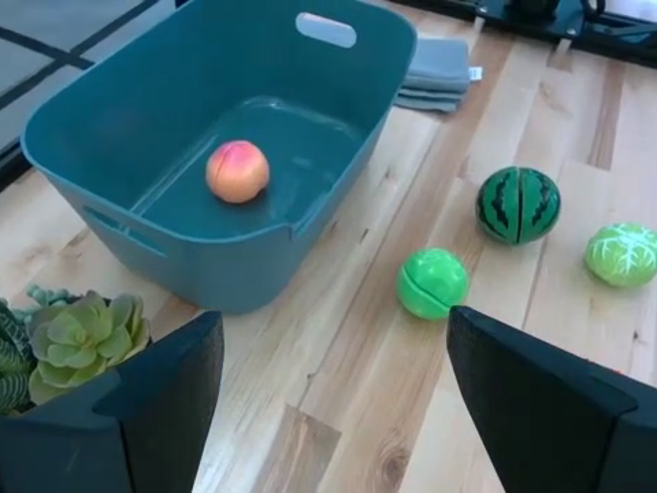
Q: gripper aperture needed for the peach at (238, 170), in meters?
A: Somewhere near 0.05 meters.
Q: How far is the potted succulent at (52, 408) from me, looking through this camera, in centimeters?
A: Somewhere near 6 centimeters.
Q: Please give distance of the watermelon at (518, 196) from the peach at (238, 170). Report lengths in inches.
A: I get 9 inches.
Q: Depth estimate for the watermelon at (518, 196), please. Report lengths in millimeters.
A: Around 342 millimeters.
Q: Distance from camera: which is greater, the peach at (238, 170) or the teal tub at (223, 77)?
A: That's the teal tub.
